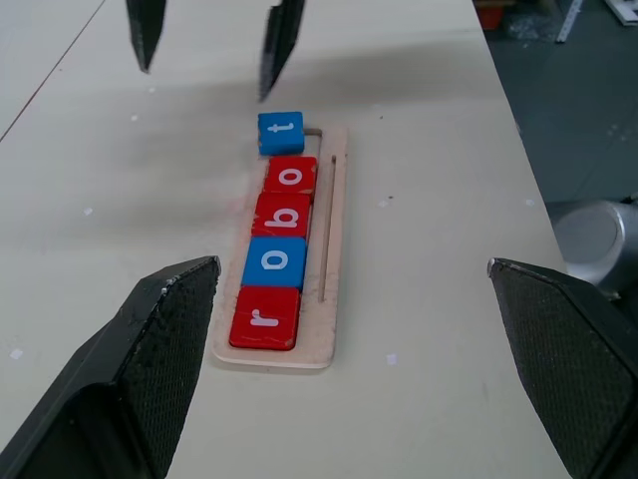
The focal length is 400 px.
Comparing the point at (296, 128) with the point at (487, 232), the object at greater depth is the point at (296, 128).
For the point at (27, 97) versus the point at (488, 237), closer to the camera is the point at (488, 237).
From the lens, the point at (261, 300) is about 19.5 cm away.
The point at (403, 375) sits 17.7 cm from the camera.
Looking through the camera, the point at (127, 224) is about 23.1 cm away.
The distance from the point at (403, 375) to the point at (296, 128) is 16.2 cm.
